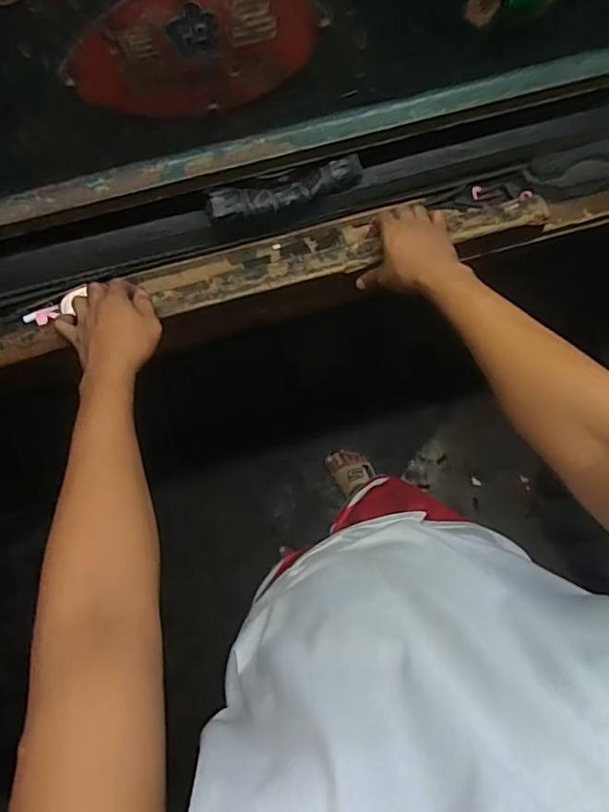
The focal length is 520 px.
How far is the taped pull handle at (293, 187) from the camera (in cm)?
60.2
